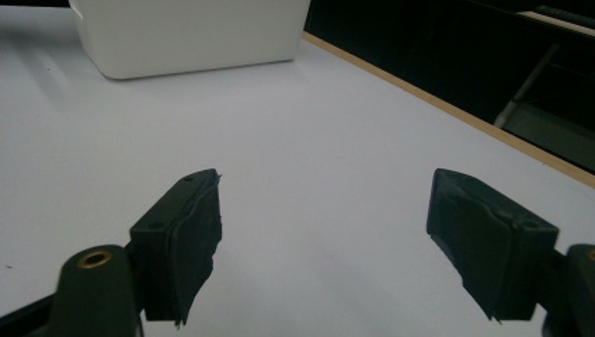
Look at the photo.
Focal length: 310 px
farther from viewpoint point (439, 104) vs the bin located at (190, 35) = point (439, 104)
farther from viewpoint point (555, 176) vs point (129, 261) = point (555, 176)
farther from viewpoint point (180, 222) vs point (268, 122) = point (268, 122)
farther from viewpoint point (333, 52) vs point (59, 117) = point (333, 52)
real distance point (333, 52) to the bin located at (190, 35) (millimeters) = 330
